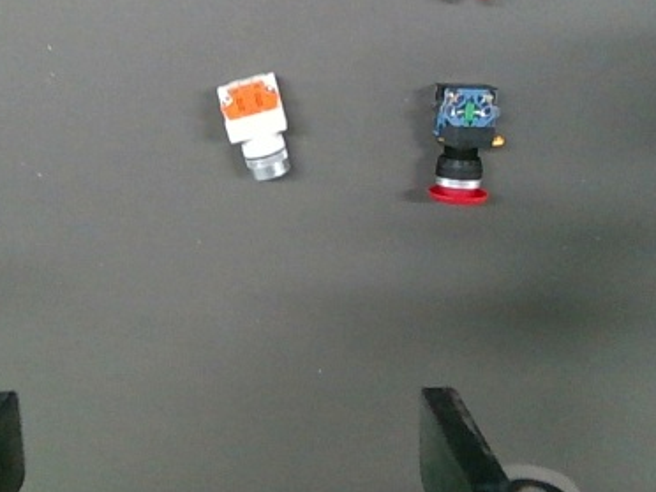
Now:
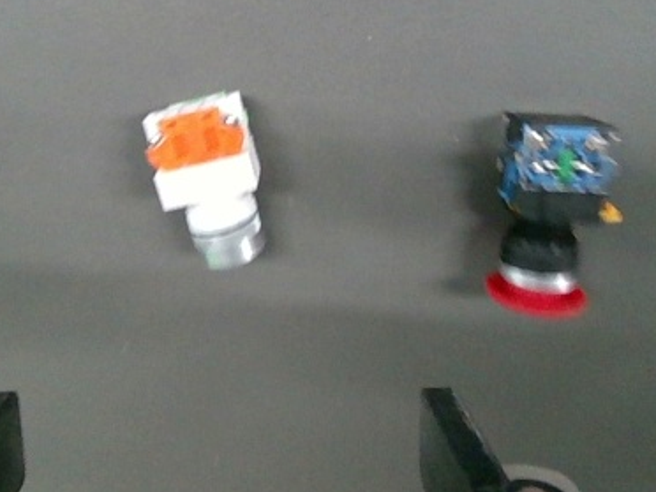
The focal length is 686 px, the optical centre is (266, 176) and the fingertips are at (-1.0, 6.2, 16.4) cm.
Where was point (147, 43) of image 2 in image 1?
[217, 44]
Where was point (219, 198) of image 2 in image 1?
[263, 135]
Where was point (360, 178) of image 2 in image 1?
[348, 126]
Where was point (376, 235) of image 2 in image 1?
[359, 161]
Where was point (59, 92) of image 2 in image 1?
[162, 75]
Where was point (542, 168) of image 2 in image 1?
[455, 114]
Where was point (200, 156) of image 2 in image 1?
[252, 110]
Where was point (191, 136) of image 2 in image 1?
[246, 98]
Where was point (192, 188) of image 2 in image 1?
[247, 129]
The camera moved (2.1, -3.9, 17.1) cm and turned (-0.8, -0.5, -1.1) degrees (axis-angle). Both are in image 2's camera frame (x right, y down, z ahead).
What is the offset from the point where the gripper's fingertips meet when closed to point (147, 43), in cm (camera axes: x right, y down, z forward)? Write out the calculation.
In image 1: (217, 44)
Lens distortion: small
Corrected for the turn = (217, 44) rotated by (0.8, 0.5, 1.1) degrees = (226, 33)
Parallax in x = 226 − 147 = 79 px
Pixels from centre = 226 − 266 = -40 px
Depth = (focal length × move right − pixels from centre × move ahead) ÷ parallax = (686 × 2.1 − (-40) × 17.1) ÷ 79 = (1440.6 − (-684)) ÷ 79 = 2124.6 ÷ 79 = 26.9 cm
Right of the camera = (x − centre x) × depth ÷ focal length = (147 − 266) × 26.9 ÷ 686 = -4.7 cm
Down from the camera = (y − centre y) × depth ÷ focal length = (43 − 176) × 26.9 ÷ 686 = -5.2 cm
Offset = (right, down, depth) − fingertips = (-4.7, -5.2, 26.9) − (-1.0, 6.2, 16.4) = (-3.7, -11.4, 10.5) cm
Between the fingers? no
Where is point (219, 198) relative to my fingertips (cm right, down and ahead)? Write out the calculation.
In image 1: (263, 135)
Lens distortion: small
Corrected for the turn = (263, 135) rotated by (0.8, 0.5, 1.1) degrees = (270, 125)
Parallax in y = 125 − 198 = -73 px
Pixels from centre = 125 − 176 = -51 px
Depth = (focal length × move down − pixels from centre × move ahead) ÷ parallax = (686 × (-3.9) − (-51) × 17.1) ÷ (-73) = (-2675.4 − (-872.1)) ÷ (-73) = -1803.3 ÷ (-73) = 24.7 cm
Right of the camera = (x − centre x) × depth ÷ focal length = (219 − 266) × 24.7 ÷ 686 = -1.7 cm
Down from the camera = (y − centre y) × depth ÷ focal length = (198 − 176) × 24.7 ÷ 686 = 0.8 cm
Offset = (right, down, depth) − fingertips = (-1.7, 0.8, 24.7) − (-1.0, 6.2, 16.4) = (-0.7, -5.4, 8.3) cm
Between the fingers? no
